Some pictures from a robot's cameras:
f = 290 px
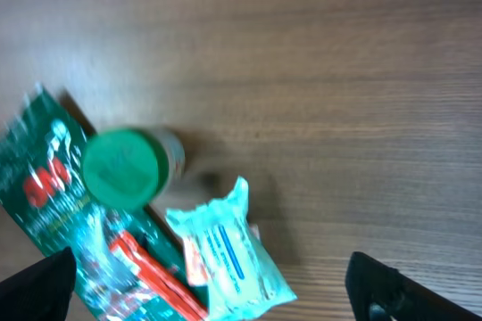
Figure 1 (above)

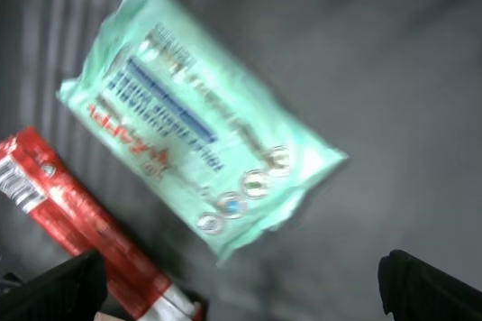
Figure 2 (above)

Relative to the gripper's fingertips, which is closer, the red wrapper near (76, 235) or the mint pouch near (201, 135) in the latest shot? the mint pouch
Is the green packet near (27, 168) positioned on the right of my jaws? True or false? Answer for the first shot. false
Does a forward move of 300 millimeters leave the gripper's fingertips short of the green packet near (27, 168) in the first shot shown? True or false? false
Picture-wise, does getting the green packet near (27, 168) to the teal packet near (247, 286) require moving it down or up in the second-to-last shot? down
